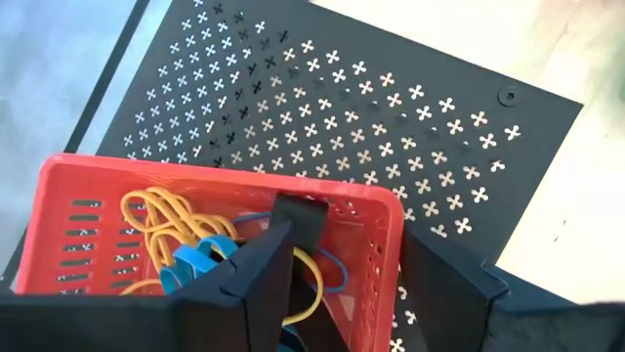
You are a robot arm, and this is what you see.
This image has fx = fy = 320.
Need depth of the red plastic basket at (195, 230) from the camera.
5.8 inches
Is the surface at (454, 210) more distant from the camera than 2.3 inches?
yes
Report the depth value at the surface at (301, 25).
6.8 inches
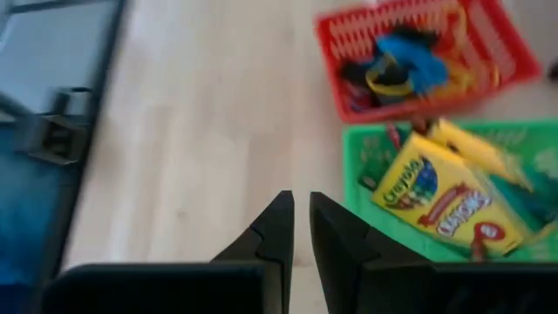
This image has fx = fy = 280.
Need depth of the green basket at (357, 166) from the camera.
9.4 inches
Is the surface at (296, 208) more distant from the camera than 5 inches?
yes
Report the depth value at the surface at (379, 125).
8.5 inches
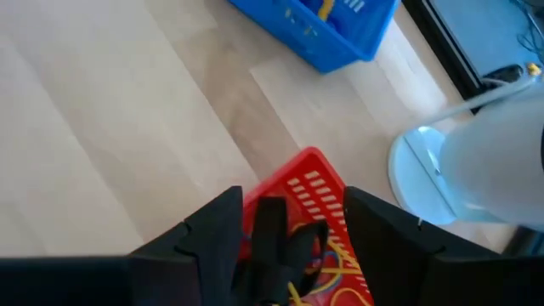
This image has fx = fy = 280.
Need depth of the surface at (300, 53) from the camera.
10.3 inches
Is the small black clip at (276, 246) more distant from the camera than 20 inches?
no
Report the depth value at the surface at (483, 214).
10.2 inches
